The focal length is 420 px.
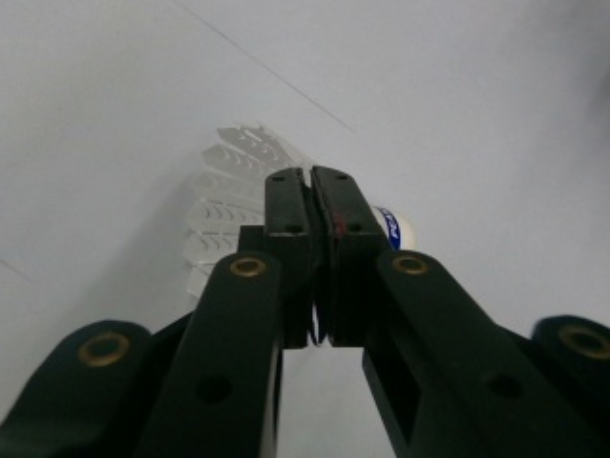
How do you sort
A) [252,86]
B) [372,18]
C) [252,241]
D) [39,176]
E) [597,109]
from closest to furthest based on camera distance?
[252,241]
[39,176]
[252,86]
[372,18]
[597,109]

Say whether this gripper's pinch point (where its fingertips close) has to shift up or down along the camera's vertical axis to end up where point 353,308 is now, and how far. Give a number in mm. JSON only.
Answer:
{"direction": "down", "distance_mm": 22}

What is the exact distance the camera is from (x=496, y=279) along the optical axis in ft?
0.607

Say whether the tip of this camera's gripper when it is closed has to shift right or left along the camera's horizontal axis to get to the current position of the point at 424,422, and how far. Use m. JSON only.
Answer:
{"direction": "right", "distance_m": 0.018}

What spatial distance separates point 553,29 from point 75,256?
0.850 ft

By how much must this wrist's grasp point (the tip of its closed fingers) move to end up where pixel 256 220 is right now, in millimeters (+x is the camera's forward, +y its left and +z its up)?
(48, 18, -1)

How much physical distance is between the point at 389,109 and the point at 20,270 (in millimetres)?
159

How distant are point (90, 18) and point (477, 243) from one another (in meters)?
0.185

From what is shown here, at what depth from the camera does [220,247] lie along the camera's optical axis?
15.1cm

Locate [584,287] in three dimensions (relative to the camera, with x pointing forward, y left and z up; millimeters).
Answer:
(198, -130, -27)

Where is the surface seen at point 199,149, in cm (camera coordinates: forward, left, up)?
(15.8, 4.1, 3.1)

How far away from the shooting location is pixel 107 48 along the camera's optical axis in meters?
0.157

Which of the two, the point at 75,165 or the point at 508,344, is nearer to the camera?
the point at 508,344

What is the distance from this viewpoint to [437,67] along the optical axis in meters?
0.201

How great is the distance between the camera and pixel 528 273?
0.625 ft

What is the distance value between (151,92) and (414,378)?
14.1 centimetres

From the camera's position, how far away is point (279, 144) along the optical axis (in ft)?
0.549

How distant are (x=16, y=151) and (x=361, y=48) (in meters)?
0.148

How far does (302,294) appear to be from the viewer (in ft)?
0.291

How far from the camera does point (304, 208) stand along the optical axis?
4.04 inches

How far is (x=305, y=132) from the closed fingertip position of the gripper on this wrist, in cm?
7.5

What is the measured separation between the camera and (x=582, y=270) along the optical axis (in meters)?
0.199

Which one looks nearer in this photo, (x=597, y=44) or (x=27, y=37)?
(x=27, y=37)

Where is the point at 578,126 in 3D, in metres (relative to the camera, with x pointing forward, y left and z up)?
(0.218, -0.140, 0.052)

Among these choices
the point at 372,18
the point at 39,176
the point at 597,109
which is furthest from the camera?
the point at 597,109

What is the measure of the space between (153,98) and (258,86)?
43 mm
